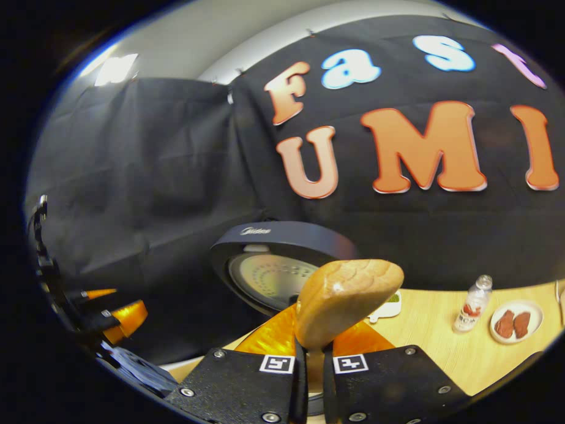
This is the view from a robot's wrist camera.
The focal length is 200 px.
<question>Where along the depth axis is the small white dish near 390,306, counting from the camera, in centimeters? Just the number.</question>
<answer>48.7</answer>
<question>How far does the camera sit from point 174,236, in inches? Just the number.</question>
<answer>36.6</answer>
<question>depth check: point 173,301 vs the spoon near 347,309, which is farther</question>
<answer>point 173,301</answer>
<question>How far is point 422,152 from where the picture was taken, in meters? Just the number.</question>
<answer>0.452</answer>
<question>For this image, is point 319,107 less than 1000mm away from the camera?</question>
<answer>Yes.</answer>
